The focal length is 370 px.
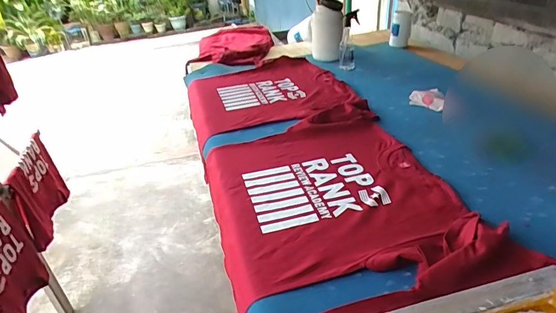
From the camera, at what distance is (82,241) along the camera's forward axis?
2.088m

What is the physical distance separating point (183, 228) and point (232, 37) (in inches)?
48.25

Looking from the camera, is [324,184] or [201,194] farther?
[201,194]

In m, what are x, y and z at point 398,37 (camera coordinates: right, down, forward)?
(0.648, -0.636, 2.007)

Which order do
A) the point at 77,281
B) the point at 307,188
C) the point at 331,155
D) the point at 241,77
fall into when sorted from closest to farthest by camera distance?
1. the point at 307,188
2. the point at 331,155
3. the point at 241,77
4. the point at 77,281

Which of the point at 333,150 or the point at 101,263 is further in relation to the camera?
the point at 101,263

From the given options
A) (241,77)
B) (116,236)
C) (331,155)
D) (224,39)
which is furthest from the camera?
(224,39)

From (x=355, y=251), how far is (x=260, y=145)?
0.498 meters

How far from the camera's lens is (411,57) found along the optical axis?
5.526 ft

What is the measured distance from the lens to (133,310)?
1757 millimetres

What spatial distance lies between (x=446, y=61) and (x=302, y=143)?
111.8 cm

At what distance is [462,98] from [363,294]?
783mm

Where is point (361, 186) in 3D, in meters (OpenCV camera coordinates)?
(0.208, 0.076, 0.939)

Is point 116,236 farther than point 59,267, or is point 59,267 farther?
point 116,236

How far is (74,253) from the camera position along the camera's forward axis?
2058mm

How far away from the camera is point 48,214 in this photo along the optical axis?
1.609 m

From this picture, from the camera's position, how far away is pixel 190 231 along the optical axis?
213.9 centimetres

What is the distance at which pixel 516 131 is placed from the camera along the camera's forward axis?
1001 mm

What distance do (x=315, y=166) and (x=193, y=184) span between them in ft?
5.578

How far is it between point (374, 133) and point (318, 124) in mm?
179

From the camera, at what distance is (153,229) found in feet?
6.999

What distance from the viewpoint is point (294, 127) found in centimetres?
119.7

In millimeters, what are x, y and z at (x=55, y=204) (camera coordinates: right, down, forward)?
(-1001, 217, 1686)
